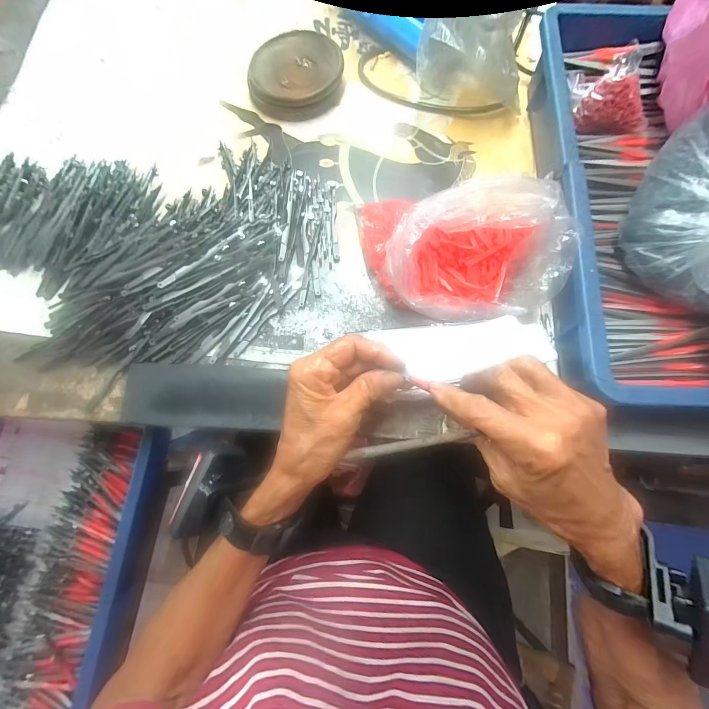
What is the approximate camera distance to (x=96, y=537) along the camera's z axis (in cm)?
41.6

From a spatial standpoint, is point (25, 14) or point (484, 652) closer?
point (484, 652)

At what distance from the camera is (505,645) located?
1.215 ft

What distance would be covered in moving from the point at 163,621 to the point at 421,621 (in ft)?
0.639

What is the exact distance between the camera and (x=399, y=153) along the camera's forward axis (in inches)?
16.33

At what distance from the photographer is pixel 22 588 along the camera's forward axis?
43.3 centimetres

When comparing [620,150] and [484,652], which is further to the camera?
[620,150]

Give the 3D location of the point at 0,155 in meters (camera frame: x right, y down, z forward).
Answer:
(-0.421, -0.236, 0.405)

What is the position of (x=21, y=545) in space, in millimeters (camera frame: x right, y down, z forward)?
(-438, 252, 448)

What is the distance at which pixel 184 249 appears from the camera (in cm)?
33.8

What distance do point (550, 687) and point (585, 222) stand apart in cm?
69.3

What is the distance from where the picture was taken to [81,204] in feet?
1.211

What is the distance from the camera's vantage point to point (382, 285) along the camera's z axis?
0.366 m

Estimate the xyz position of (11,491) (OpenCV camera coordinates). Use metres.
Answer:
(-0.465, 0.185, 0.462)

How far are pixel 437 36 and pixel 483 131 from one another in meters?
0.112

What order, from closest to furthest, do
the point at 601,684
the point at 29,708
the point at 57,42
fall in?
the point at 601,684, the point at 29,708, the point at 57,42

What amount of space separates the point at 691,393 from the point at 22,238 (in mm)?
649

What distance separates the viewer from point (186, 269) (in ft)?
1.113

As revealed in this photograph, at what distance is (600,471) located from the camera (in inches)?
7.41

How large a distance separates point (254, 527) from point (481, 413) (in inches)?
6.49

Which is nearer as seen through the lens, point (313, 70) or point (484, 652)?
point (484, 652)

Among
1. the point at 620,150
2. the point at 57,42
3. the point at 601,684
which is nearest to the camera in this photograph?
the point at 601,684

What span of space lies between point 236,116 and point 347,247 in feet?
0.776
